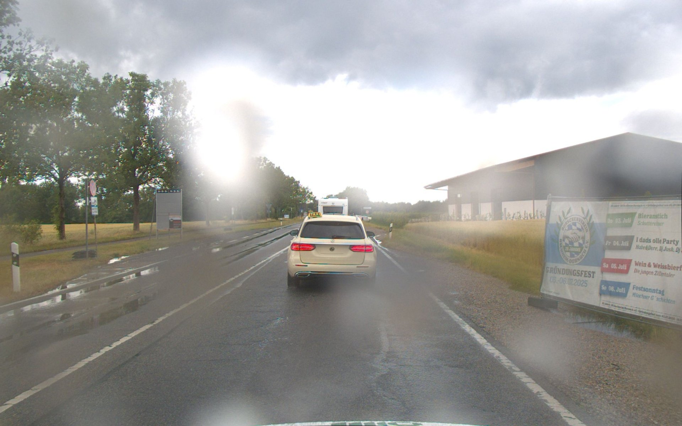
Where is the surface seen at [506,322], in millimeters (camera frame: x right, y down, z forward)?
(2367, 1593, 8497)

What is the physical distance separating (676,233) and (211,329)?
6.56 meters

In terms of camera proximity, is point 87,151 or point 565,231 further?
point 87,151

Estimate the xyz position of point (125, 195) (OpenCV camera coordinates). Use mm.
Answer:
(-18514, -1148, 48039)

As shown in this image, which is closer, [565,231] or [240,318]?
[240,318]

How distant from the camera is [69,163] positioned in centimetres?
3560

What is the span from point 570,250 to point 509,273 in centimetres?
482

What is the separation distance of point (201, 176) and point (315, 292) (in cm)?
5191

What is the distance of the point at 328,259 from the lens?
10.8m

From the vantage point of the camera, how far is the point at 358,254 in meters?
10.9

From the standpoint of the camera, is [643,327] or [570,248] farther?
[570,248]

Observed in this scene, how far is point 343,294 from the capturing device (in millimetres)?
10844

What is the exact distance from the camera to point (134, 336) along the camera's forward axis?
7153mm

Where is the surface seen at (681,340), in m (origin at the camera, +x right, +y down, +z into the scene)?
(4.46, 1.67, 7.63)

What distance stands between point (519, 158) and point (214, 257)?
181 feet

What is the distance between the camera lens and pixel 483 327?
26.7 ft

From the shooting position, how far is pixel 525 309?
1043 cm

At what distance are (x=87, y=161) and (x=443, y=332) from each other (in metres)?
31.3

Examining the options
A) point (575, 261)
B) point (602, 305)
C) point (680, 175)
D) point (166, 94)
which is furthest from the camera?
point (680, 175)

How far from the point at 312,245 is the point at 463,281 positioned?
16.0 ft

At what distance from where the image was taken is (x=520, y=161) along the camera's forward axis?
247ft

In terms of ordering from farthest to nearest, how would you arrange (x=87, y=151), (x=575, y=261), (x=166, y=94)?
(x=166, y=94)
(x=87, y=151)
(x=575, y=261)

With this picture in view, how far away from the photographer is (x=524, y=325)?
8305mm
